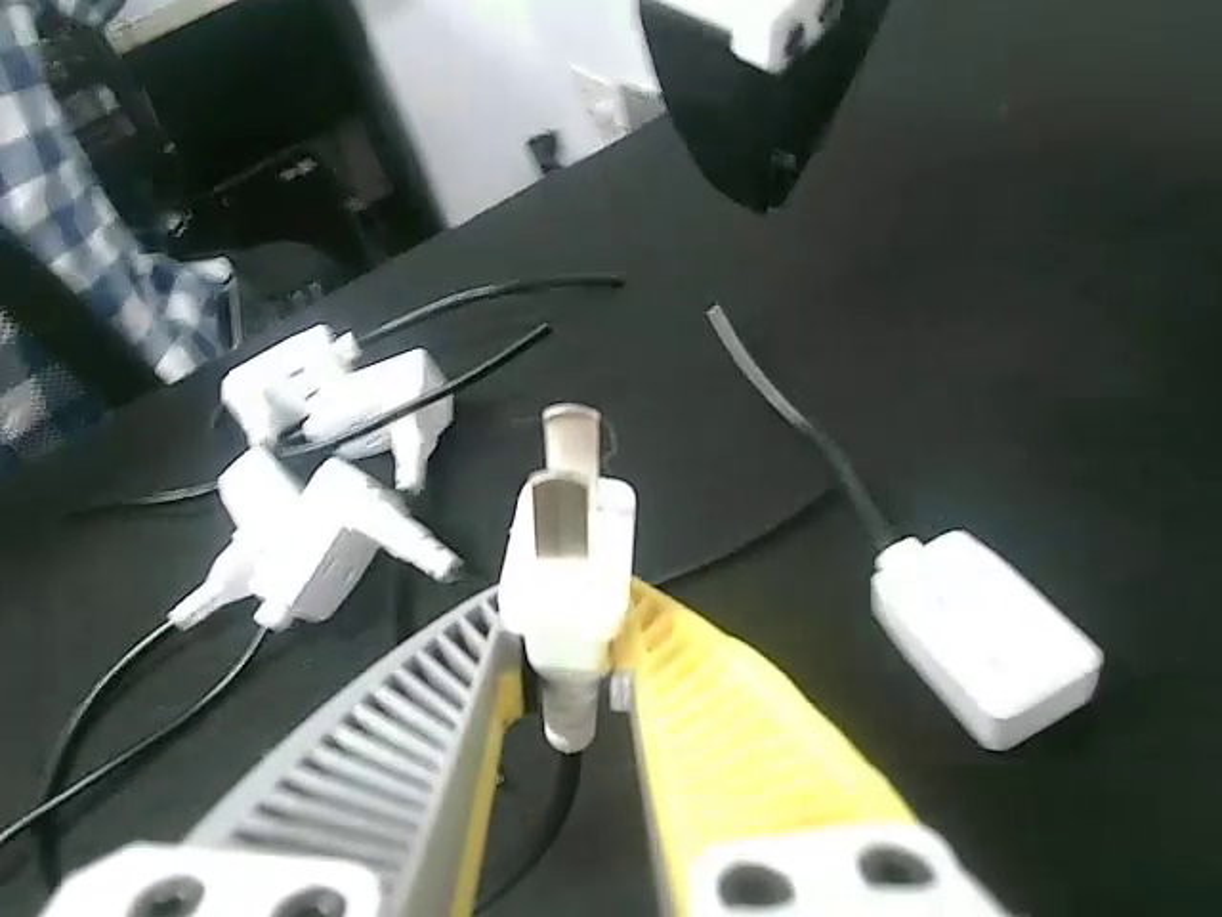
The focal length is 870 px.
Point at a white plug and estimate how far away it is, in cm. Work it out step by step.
Pixel: (1012, 667)
Opposite edges: (904, 540), (1059, 719)
Size in pixels = √((1059 - 904)² + (719 - 540)²) = 237 px
True size ≈ 5.6 cm
Distance from the camera = focal length · true size / size in pixels = 870 · 5.6 / 237 = 20.6 cm
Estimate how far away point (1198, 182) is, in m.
0.336
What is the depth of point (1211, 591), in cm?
22.4
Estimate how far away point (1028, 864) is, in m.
0.193
